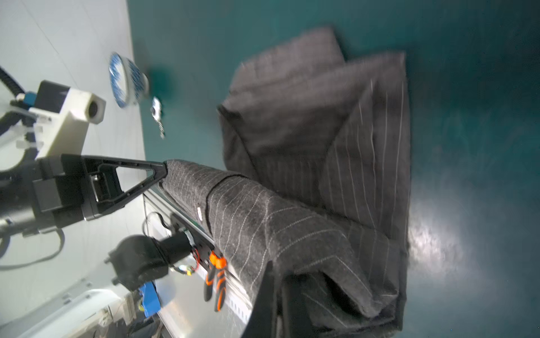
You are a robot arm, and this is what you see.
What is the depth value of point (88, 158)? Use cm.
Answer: 20.6 cm.
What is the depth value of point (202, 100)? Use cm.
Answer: 36.1 cm.
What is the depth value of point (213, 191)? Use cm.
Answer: 17.0 cm.
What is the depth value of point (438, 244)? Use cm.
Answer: 17.2 cm.
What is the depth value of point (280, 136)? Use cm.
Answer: 24.9 cm.
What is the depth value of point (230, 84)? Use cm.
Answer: 30.7 cm.
